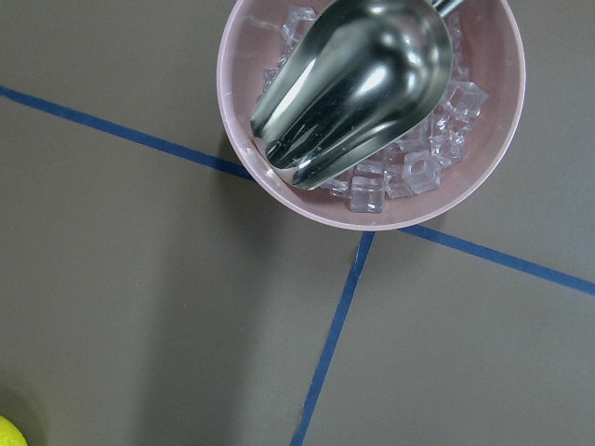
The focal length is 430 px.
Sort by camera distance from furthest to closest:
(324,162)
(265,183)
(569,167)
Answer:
1. (569,167)
2. (324,162)
3. (265,183)

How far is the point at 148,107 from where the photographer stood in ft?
1.25

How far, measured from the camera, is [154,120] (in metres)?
0.38

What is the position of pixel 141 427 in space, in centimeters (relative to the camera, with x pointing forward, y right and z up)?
(38.7, -14.1, -18.6)

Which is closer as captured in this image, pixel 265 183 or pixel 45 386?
pixel 265 183

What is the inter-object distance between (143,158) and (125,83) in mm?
68

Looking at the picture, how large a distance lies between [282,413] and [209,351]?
0.09 m

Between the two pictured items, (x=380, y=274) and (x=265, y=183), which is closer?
(x=265, y=183)

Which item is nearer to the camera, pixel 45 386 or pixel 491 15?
pixel 491 15

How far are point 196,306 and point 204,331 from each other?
0.077 feet

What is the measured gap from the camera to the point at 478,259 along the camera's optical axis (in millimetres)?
376

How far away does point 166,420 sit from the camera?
0.39 meters

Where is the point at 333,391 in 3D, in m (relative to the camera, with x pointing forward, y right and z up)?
(0.381, 0.031, -0.151)

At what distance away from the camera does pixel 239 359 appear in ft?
1.26

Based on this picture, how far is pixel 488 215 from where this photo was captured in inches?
14.74

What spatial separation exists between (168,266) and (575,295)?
35.8 centimetres

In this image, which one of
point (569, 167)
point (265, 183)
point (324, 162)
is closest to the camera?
point (265, 183)

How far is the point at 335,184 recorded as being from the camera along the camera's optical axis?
1.086 ft

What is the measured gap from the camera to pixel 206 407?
385 millimetres

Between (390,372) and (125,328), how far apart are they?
9.38 inches

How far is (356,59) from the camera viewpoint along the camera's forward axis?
11.33 inches

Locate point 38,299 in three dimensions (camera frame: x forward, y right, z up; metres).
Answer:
(0.387, -0.235, -0.070)

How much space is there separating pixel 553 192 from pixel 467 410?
0.672 ft
